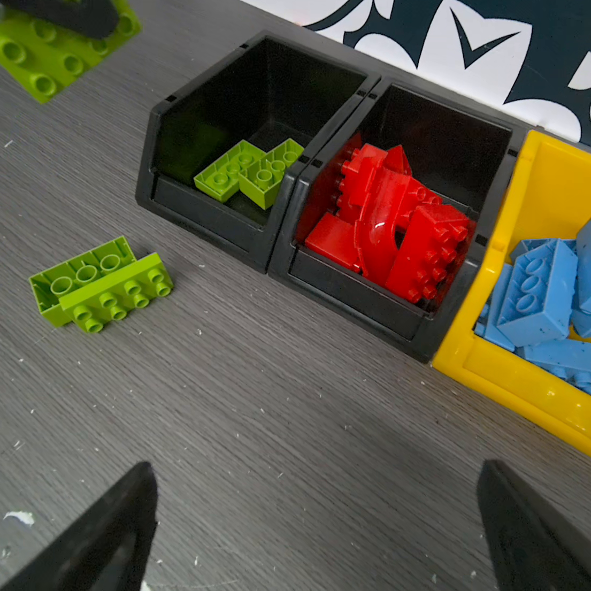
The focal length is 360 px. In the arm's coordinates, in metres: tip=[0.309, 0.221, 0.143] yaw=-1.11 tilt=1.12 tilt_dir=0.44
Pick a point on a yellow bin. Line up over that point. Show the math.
Yellow bin: pixel (552, 399)
Where the gripper would land: (320, 524)
Offset right in the picture ≈ 0.126 m
Offset up in the picture ≈ 0.052 m
Picture right, in the arm's axes = (cos(yaw), sin(yaw)) = (cos(-1.11), sin(-1.11)) = (0.445, -0.896)
Picture up, in the arm's axes = (-sin(yaw), cos(yaw)) = (0.896, 0.445)
Move = offset right × picture right + offset up × picture up = 0.126 × (0.445, -0.896) + 0.052 × (0.896, 0.445) = (0.103, -0.090) m
Target = tip + move = (0.309, 0.221) + (0.103, -0.090) = (0.412, 0.131) m
Length of the move = √(0.103² + (-0.090)²) = 0.137 m
Lined up before moving (within 0.02 m)? 0.137 ≥ 0.02, so no
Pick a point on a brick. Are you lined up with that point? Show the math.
Brick: pixel (53, 54)
Where the gripper would land: (320, 524)
Offset right in the picture ≈ -0.121 m
Offset up in the picture ≈ 0.144 m
Picture right, in the arm's axes = (cos(yaw), sin(yaw)) = (cos(-1.11), sin(-1.11)) = (0.445, -0.896)
Picture up, in the arm's axes = (-sin(yaw), cos(yaw)) = (0.896, 0.445)
Move = offset right × picture right + offset up × picture up = -0.121 × (0.445, -0.896) + 0.144 × (0.896, 0.445) = (0.075, 0.172) m
Target = tip + move = (0.309, 0.221) + (0.075, 0.172) = (0.384, 0.393) m
Length of the move = √(0.075² + 0.172²) = 0.188 m
Lined up (within 0.02 m)? 0.188 ≥ 0.02, so no
